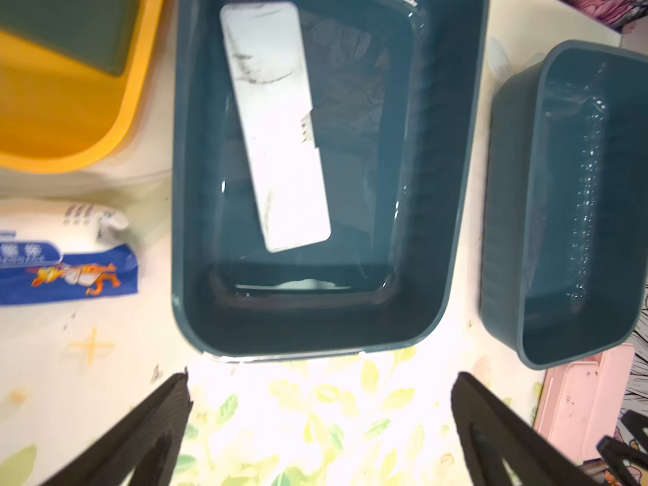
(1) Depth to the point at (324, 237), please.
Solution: Estimated at 258mm.
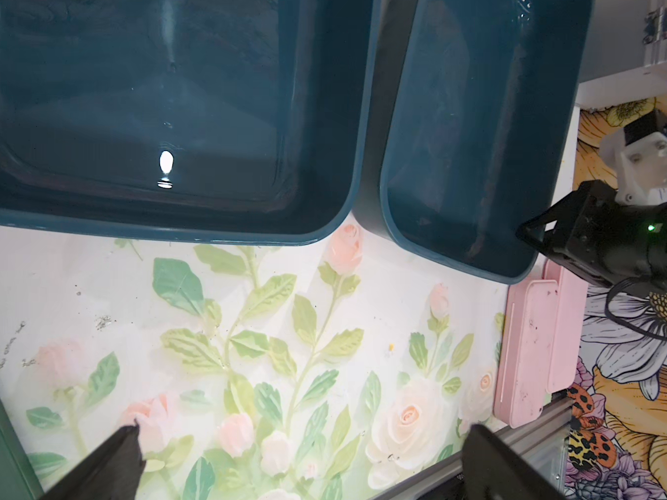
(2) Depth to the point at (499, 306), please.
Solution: Estimated at 494mm.
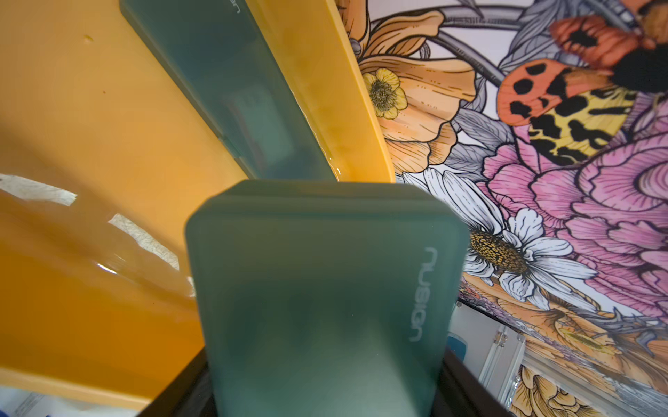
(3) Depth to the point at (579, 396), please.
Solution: Estimated at 604mm.
